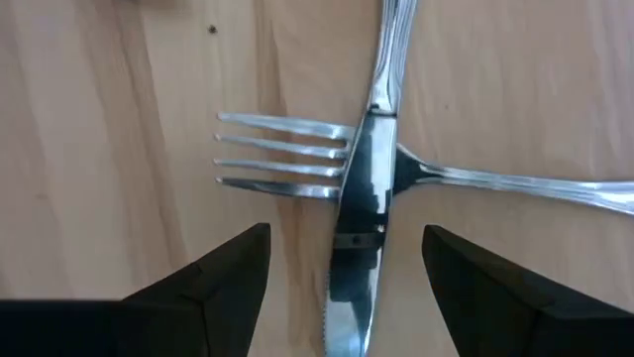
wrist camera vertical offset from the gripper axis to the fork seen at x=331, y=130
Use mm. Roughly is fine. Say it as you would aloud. Up: thirty-two millimetres.
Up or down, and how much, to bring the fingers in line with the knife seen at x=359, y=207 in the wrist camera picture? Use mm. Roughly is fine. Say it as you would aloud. Up: five millimetres.
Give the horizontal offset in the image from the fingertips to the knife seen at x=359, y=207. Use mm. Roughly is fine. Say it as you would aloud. Right: four millimetres.
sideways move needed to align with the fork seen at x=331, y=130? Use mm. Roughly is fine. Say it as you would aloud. Left: six millimetres.
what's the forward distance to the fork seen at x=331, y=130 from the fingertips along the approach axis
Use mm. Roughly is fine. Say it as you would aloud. Twenty-one millimetres.
